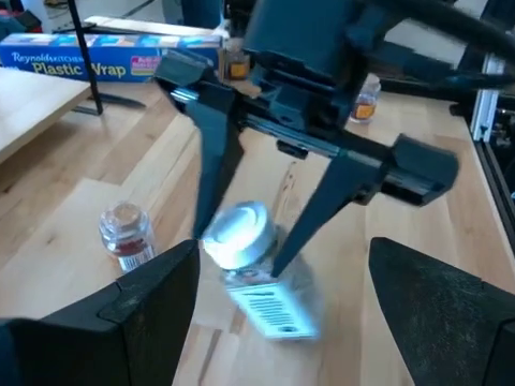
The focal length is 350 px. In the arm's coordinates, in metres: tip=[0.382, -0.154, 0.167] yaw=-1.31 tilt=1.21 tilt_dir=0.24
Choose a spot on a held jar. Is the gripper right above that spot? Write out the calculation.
Held jar: pixel (124, 233)
Where the gripper would land: below the picture
Gap right in the picture ≈ -0.102 m
Gap up in the picture ≈ 0.114 m
Picture right, in the arm's axes = (cos(yaw), sin(yaw)) = (cos(-1.31), sin(-1.31)) = (0.258, -0.966)
Picture up, in the arm's axes = (-sin(yaw), cos(yaw)) = (0.966, 0.258)
Move = gap right × picture right + gap up × picture up = -0.102 × (0.258, -0.966) + 0.114 × (0.966, 0.258) = (0.084, 0.128) m
Goal = tip + move = (0.382, -0.154) + (0.084, 0.128) = (0.466, -0.026) m
Distance to move = √(0.084² + 0.128²) = 0.153 m
Lined up (within 0.02 m)? 0.153 ≥ 0.02, so no
